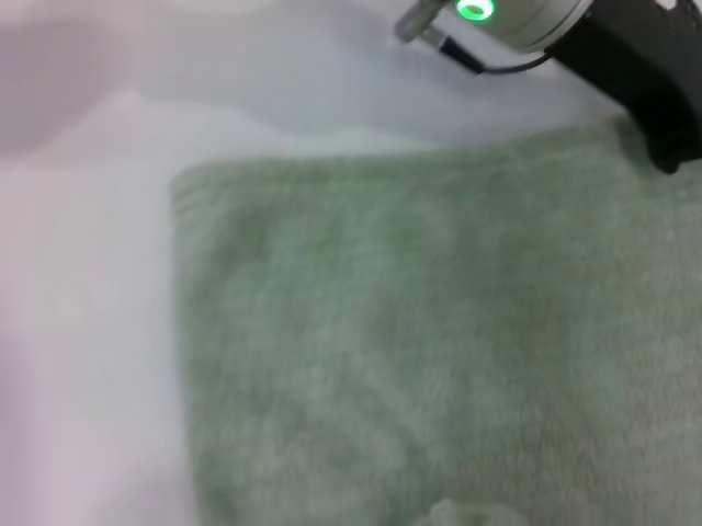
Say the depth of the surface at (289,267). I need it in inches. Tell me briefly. 11.7 inches from the camera.
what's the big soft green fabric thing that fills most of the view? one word towel
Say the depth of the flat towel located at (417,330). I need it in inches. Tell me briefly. About 11.4 inches from the camera.
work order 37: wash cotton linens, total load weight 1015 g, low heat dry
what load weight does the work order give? the work order gives a load weight of 1015 g.
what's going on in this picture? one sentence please a green towel is spread out on a pale surface, with part of a grey and black robot device showing at the top right.
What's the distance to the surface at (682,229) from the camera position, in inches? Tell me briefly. The surface at (682,229) sits about 12.7 inches away.
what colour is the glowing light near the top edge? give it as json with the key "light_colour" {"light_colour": "green"}
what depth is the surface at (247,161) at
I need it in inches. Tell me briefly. The camera is 12.4 inches from the surface at (247,161).
